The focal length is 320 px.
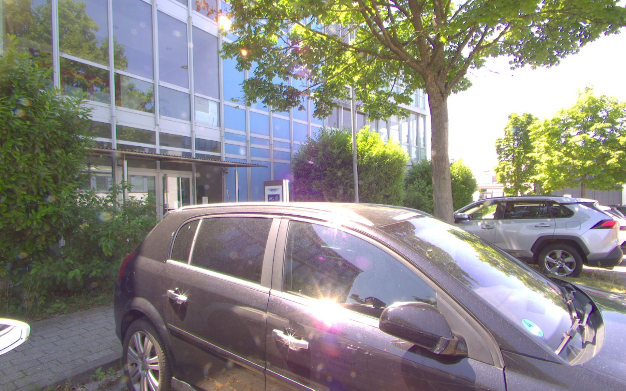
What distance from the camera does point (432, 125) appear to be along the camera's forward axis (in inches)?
204

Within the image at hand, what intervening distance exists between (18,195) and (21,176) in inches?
9.7

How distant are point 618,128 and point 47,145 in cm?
2642

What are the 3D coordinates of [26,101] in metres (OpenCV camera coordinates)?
(-3.65, -1.22, 4.06)

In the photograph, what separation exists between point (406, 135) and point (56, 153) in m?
21.0

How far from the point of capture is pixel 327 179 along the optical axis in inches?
428

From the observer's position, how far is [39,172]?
161 inches

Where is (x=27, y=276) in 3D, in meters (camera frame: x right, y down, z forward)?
(-6.62, 1.68, 7.40)

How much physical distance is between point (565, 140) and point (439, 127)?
67.4ft

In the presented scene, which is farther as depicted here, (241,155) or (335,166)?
(241,155)

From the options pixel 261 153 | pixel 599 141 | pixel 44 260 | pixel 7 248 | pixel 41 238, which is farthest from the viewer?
pixel 599 141

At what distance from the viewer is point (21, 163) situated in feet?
12.5

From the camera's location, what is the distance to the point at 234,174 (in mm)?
11956

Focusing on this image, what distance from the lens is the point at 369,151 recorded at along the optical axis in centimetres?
1136

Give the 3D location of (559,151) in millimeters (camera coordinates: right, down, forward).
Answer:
(15634, -3066, 20339)

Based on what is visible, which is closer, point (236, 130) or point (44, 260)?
point (44, 260)

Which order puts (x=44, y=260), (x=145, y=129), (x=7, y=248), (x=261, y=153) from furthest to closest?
(x=261, y=153), (x=145, y=129), (x=44, y=260), (x=7, y=248)

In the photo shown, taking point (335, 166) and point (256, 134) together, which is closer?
point (335, 166)

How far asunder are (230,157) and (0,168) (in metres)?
8.22

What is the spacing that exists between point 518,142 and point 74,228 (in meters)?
28.2

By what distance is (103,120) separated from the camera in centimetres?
839

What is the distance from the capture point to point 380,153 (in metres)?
10.9

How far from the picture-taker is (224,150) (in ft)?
37.8
